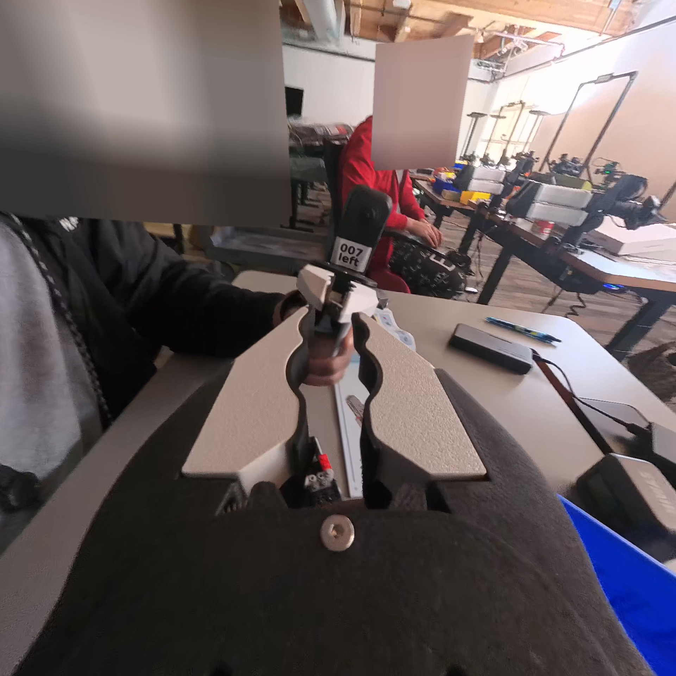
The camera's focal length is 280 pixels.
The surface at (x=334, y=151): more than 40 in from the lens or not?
yep

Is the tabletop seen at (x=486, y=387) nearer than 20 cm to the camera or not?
nope

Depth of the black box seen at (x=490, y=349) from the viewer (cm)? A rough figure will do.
It's roughly 47 cm from the lens.

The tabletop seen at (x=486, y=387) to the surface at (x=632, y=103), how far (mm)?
roughly 5780 mm

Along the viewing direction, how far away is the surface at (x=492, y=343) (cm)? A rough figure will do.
Roughly 49 cm.

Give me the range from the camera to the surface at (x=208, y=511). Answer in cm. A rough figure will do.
Looks like 6 cm.

